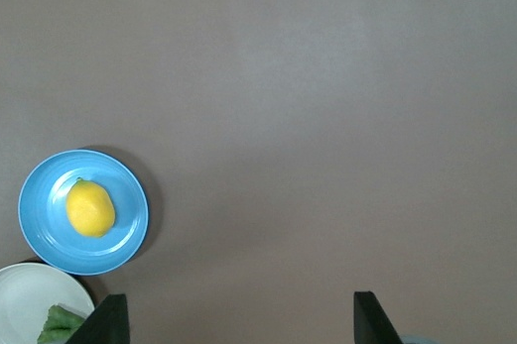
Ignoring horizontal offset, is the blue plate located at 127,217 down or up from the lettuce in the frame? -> Up
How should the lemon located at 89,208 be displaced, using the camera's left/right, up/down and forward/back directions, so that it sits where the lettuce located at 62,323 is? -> Left: 0.078 metres / down: 0.196 metres / forward: 0.069 metres
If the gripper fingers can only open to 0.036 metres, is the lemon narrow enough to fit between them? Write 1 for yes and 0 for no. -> 0
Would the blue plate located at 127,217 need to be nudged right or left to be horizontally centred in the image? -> Right
